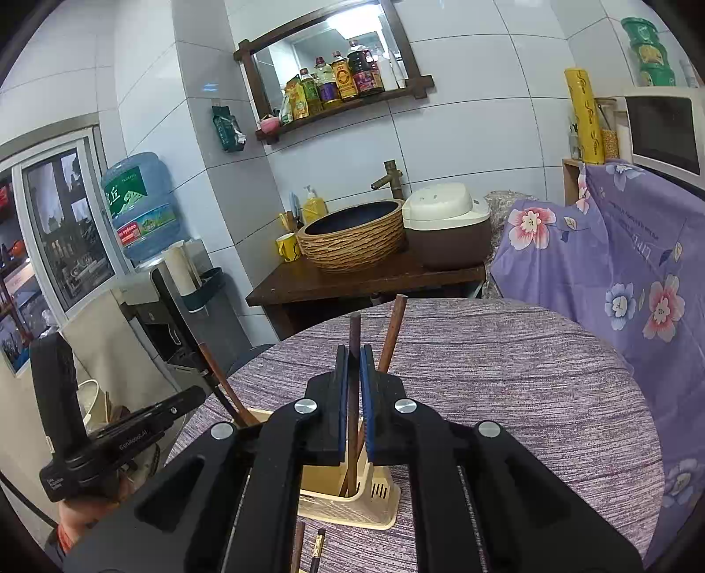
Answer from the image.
- depth from camera for the point at (253, 223)
Give it in millimetres. Return JSON.
- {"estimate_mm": 1009}
- Checking: how far is the point at (402, 194) from my camera right now? Give it in millimetres. Return JSON.
- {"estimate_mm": 989}
- Estimate the camera's range to the point at (375, 199). Give it in millimetres. Return JSON.
- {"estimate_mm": 1105}
- Give me the direct distance from the point at (410, 351) to the point at (253, 223). Give it in millimetres. Return JSON.
- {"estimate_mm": 827}
- Which of the point at (331, 141) and the point at (410, 351) is at the greater distance from the camera? Return JSON.
- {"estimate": "point at (331, 141)"}
- The point at (443, 325) — depth? Give it in millimetres. Return JSON.
- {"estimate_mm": 489}
- Compute the depth of the point at (520, 316) in camera coordinates. Give it in millimetres. Return JSON.
- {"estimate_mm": 430}
